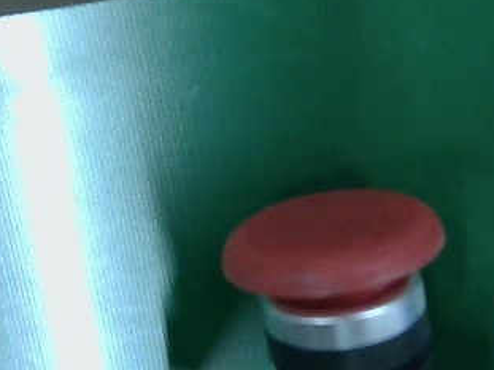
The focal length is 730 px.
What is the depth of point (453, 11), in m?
0.139
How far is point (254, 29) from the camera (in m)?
0.143
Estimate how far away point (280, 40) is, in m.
0.143
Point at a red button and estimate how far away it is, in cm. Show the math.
Location: (334, 253)
Opposite edges: (226, 274), (444, 230)
Apparent size = √((444 - 226)² + (274 - 230)²) = 222 px
Physical size ≈ 4.0 cm
Distance = focal length × physical size / apparent size = 730 × 4.0 / 222 = 13.2 cm
